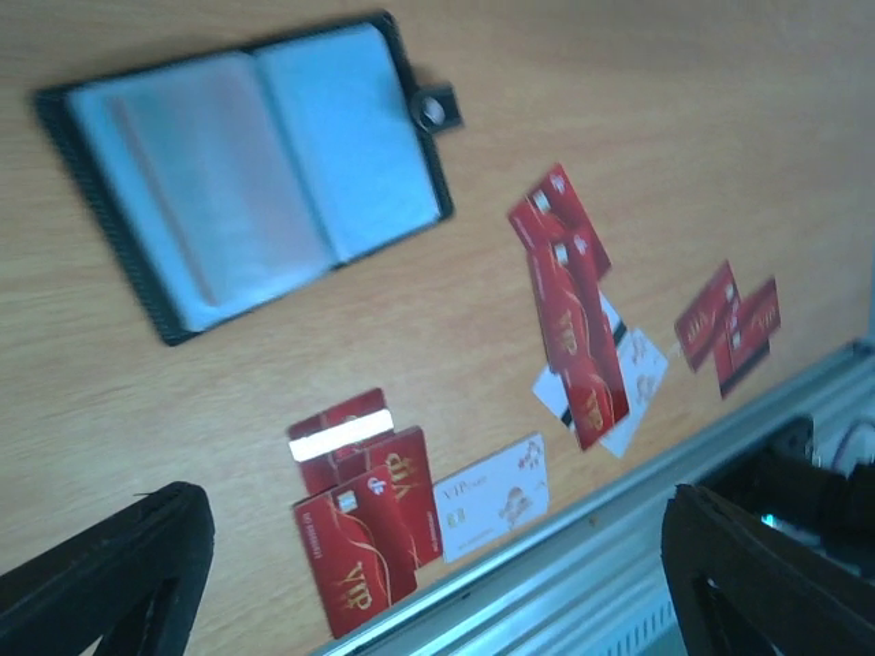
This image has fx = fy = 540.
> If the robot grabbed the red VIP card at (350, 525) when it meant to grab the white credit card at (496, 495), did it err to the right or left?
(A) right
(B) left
B
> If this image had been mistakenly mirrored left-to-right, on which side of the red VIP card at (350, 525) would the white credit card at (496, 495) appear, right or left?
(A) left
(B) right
A
